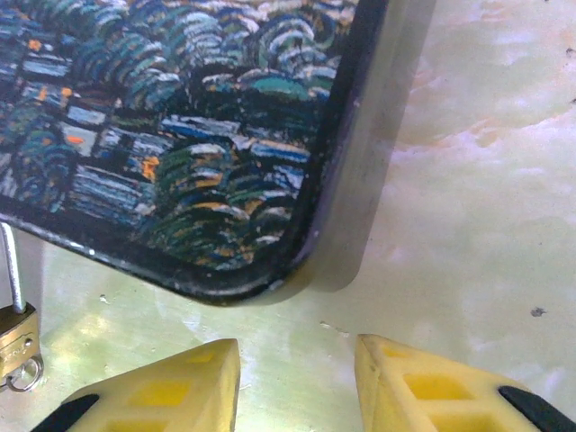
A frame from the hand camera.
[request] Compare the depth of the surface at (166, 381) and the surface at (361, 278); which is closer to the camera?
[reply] the surface at (166, 381)
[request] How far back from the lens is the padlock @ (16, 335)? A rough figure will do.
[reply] 14 cm
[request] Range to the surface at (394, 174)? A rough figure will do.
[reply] 13 cm
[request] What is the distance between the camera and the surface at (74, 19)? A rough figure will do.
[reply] 6 cm
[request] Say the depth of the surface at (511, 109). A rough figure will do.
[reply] 12 cm
